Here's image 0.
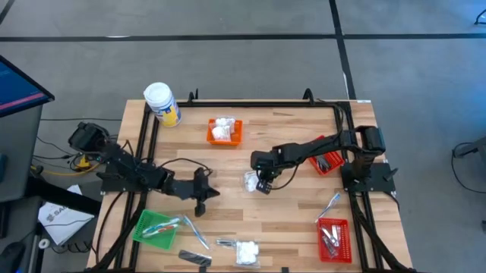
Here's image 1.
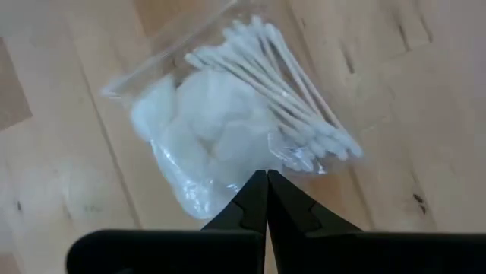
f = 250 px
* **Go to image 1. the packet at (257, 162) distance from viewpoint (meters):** 0.119
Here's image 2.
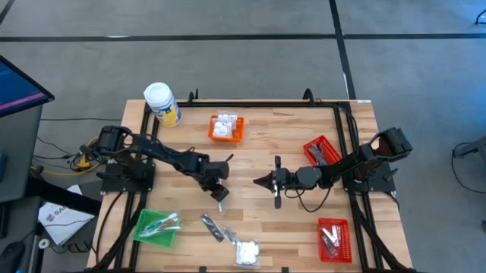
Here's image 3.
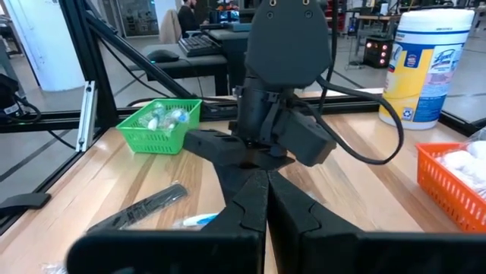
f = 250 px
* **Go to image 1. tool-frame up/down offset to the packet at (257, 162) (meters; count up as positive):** 0.003
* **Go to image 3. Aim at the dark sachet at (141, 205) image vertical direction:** down
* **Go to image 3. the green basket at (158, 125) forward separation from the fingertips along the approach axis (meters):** 0.302
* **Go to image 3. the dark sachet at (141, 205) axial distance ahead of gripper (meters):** 0.183
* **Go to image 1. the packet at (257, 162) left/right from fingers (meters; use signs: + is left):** 0.003
